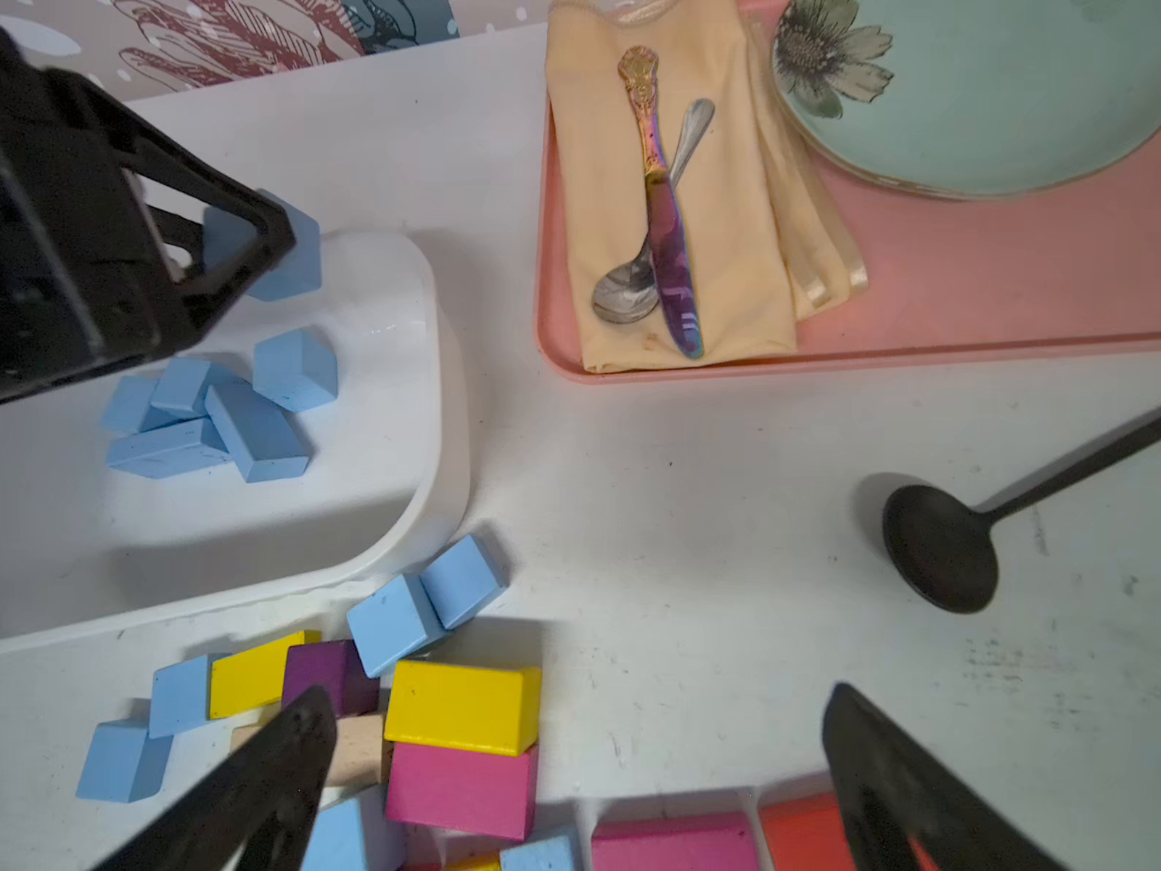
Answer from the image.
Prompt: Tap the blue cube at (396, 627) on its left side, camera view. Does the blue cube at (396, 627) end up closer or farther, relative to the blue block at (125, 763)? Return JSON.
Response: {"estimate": "farther"}

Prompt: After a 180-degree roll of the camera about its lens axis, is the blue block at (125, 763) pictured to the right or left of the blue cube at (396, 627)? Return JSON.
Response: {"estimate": "right"}

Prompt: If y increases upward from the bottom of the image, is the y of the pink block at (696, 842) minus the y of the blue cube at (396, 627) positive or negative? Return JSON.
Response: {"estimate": "negative"}

